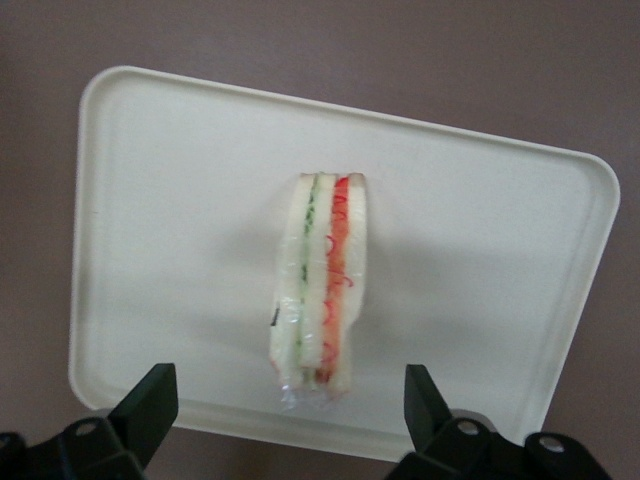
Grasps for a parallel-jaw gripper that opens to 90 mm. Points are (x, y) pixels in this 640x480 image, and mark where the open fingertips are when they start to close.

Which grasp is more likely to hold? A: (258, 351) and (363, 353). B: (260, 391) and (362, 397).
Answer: A

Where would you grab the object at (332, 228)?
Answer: [[261, 278], [378, 289]]

